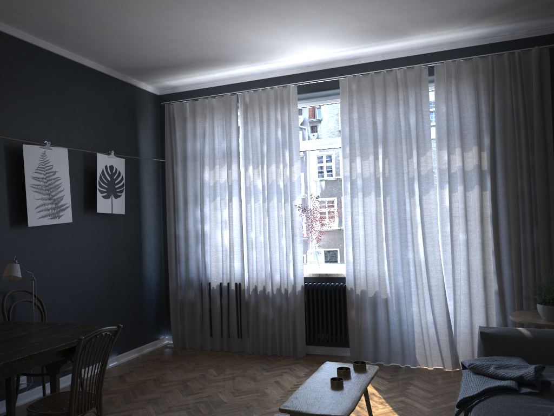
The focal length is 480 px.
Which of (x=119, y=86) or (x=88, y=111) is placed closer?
(x=88, y=111)

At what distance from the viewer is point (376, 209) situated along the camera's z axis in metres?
4.57

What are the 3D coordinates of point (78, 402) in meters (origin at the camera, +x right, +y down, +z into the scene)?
(-1.06, 0.99, 2.55)

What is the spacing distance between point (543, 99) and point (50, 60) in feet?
14.1

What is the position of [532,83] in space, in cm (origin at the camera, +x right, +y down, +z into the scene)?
(220, -114, 414)

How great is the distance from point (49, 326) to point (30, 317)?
0.94m

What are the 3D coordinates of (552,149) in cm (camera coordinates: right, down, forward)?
(235, -56, 409)

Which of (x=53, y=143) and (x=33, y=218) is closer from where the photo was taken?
(x=33, y=218)

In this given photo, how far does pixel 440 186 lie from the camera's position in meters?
4.39

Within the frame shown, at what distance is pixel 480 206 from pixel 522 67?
124 centimetres

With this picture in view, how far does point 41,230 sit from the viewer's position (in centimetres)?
407

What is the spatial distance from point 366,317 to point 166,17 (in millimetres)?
3186

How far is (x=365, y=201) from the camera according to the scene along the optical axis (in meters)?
4.60

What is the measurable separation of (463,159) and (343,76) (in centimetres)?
140

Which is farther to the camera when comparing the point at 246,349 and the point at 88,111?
the point at 246,349

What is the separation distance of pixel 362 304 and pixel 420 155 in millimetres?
1516

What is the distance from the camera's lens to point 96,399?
267 cm

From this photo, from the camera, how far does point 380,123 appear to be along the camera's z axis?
4.60 meters

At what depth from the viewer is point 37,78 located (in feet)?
13.4

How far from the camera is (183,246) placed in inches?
211

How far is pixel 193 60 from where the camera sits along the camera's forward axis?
187 inches

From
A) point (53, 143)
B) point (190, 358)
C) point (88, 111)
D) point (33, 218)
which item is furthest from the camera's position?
point (190, 358)

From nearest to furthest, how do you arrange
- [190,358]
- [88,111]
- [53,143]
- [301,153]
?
[53,143], [88,111], [190,358], [301,153]
